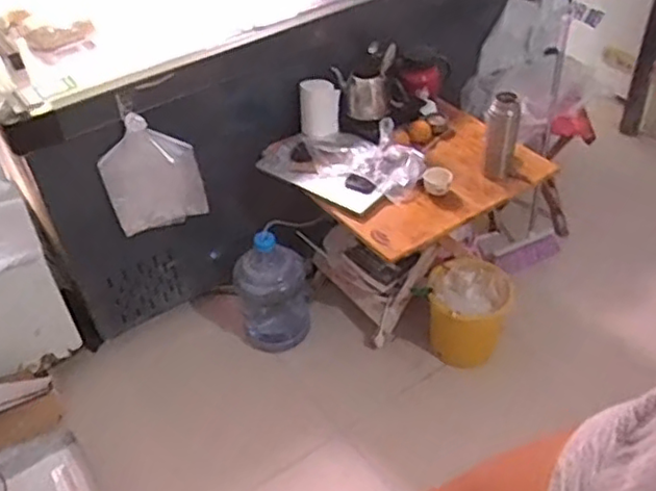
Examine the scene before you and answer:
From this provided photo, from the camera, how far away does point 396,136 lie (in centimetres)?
200.3

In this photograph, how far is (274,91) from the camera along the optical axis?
1.980m

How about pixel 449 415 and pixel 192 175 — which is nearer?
pixel 192 175

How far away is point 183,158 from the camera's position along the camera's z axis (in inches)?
70.65

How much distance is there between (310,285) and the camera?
7.672 feet

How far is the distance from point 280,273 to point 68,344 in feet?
2.204

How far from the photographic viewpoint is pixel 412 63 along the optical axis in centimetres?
214.3

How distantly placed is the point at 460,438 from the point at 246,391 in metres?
0.696

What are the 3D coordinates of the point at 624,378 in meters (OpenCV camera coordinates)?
(0.838, 0.375, 1.898)

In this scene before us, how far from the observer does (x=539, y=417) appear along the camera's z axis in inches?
79.43

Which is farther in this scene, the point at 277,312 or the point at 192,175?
the point at 277,312

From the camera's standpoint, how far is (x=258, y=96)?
1972 mm

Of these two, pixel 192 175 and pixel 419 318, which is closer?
pixel 192 175

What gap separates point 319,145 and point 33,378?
1.078m

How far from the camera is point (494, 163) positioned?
6.150 ft

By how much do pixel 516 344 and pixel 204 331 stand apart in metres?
1.020

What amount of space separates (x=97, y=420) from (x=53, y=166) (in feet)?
2.690

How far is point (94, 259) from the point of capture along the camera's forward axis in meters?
1.926

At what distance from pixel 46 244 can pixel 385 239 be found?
0.911 m

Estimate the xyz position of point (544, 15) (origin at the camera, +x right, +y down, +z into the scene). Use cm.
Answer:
(79.3, -84.7, 246.5)

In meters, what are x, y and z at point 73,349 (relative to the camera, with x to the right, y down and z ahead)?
(-0.772, 0.314, 2.036)
